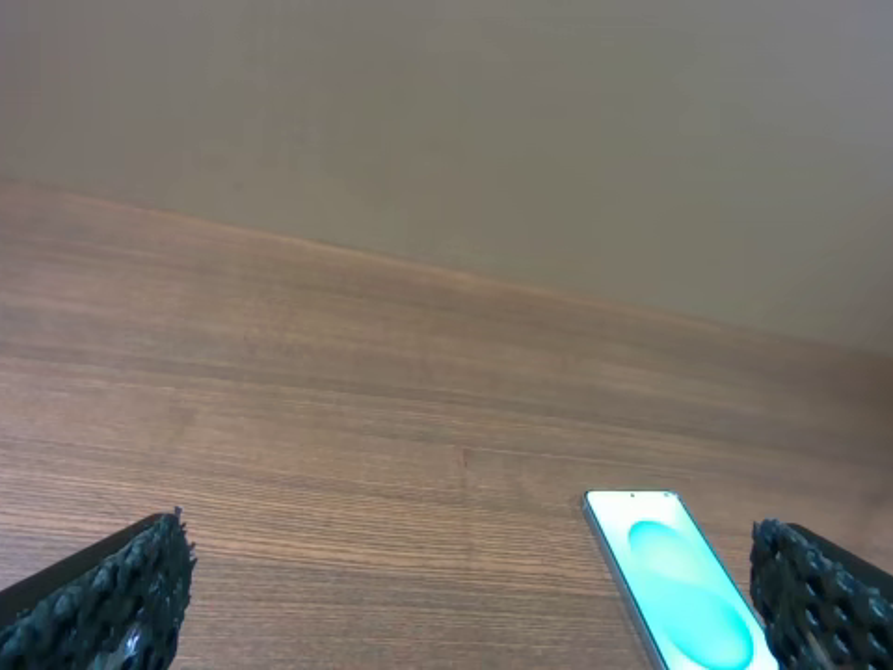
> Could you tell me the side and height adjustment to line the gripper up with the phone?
11.1 centimeters right / 19.9 centimeters down
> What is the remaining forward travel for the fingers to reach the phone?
15.2 centimeters
